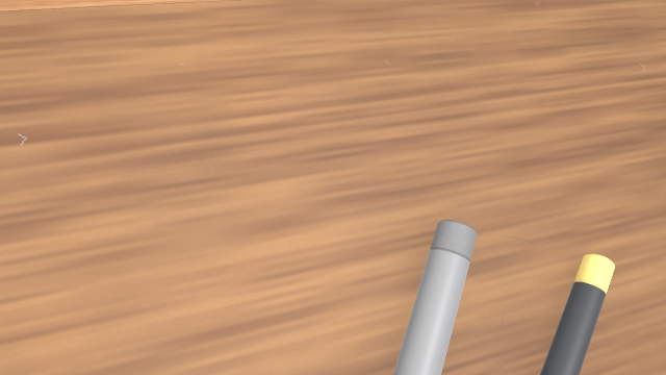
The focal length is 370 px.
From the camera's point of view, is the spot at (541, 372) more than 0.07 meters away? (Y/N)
Y
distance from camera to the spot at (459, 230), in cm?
Looks like 14.2 centimeters.
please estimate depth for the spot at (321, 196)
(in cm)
Around 15.1 centimeters.
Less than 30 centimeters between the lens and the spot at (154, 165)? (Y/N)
Y
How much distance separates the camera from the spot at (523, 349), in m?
Roughly 0.151 meters.
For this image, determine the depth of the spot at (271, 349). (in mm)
Estimated at 134 millimeters.
